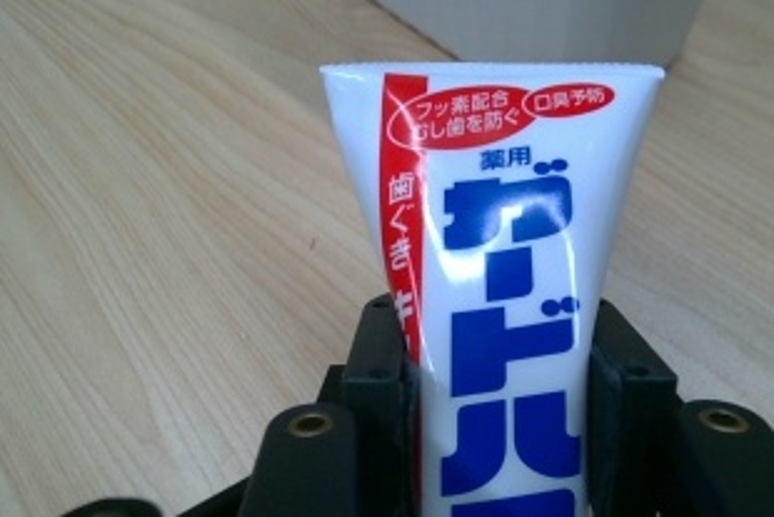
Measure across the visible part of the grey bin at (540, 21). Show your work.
Physical size ≈ 9.7 cm
Opposite edges: (415, 31), (687, 31)
Apparent size = 687 - 415 = 272 px
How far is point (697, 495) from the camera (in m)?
0.061
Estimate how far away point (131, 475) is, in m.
0.156
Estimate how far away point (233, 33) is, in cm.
22.5
